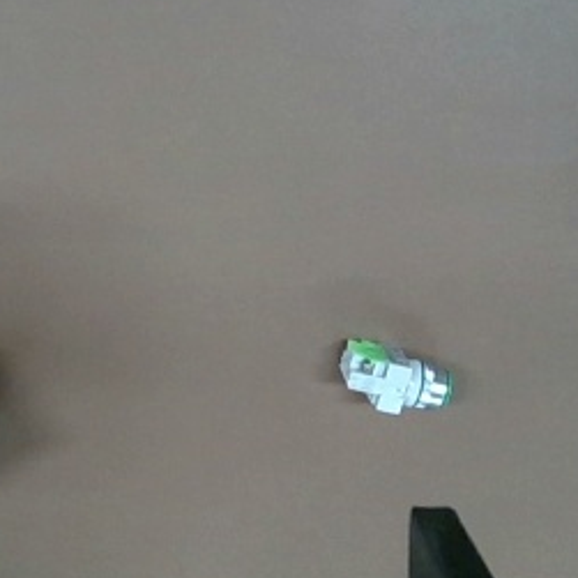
Where would the green-capped white button at (390, 374) land, top or bottom, once the image is given a quarter-turn counterclockwise?
top
To get the green-capped white button at (390, 374) out of the picture by the longest sideways route, do I slide it left or right?
left
